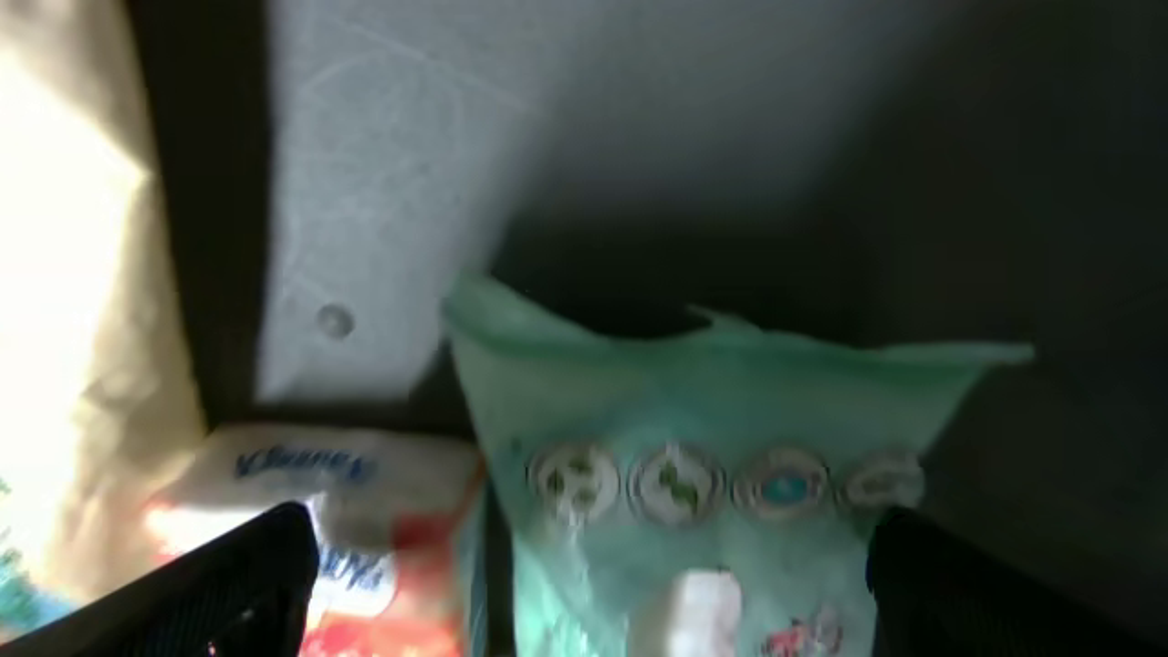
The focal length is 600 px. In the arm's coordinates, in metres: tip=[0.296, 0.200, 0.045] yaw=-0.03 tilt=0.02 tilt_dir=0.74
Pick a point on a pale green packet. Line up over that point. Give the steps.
Pale green packet: at (732, 493)
Spot straight below the gripper: (582, 538)
Offset right in the image ~ 0.022 m
Offset up in the image ~ 0.012 m
Image right, in the arm's axes = (cos(yaw), sin(yaw)) = (cos(-0.03), sin(-0.03)) = (1.000, -0.030)
Image up, in the arm's axes = (-sin(yaw), cos(yaw)) = (0.030, 1.000)
Move = offset right * image right + offset up * image up = 0.022 * (1.000, -0.030) + 0.012 * (0.030, 1.000) = (0.022, 0.011) m
Goal = tip + move = (0.296, 0.200) + (0.022, 0.011) = (0.318, 0.211) m
Distance to move = sqrt(0.022**2 + 0.011**2) = 0.025 m
Lined up before moving (within 0.02 m)? 0.025 >= 0.02, so no
